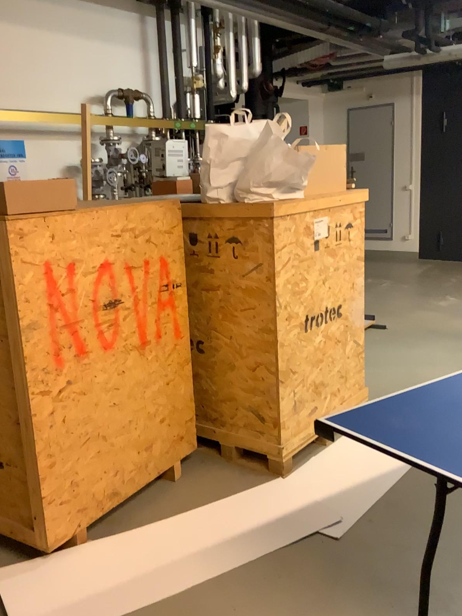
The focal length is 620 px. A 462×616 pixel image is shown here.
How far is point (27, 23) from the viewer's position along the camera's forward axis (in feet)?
13.6

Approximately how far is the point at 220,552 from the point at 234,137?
6.09 feet

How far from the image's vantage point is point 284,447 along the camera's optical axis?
10.5 feet

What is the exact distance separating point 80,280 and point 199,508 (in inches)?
47.2

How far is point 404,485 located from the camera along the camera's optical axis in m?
2.99

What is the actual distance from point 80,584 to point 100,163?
3078mm

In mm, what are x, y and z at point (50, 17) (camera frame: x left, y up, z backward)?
(1258, 2027, -4305)

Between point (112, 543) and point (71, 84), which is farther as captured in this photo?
point (71, 84)

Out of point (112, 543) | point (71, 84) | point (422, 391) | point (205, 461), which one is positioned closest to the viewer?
point (422, 391)

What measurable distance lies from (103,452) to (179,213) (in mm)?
1237

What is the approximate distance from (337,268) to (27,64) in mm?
2540

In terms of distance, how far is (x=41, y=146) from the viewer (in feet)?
14.1

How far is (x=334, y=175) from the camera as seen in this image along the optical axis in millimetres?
3189

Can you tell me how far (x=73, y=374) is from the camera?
2494mm

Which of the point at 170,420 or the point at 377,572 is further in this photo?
the point at 170,420

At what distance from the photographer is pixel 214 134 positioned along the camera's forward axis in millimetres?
3012

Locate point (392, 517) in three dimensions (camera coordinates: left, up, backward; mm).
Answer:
(-707, -915, -2736)

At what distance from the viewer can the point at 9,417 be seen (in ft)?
8.00

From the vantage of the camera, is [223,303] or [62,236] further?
[223,303]

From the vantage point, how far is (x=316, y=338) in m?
3.33

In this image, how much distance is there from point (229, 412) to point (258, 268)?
81cm

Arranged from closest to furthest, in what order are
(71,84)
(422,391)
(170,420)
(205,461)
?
(422,391)
(170,420)
(205,461)
(71,84)

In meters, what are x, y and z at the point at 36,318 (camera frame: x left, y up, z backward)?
(0.72, -0.04, -2.29)
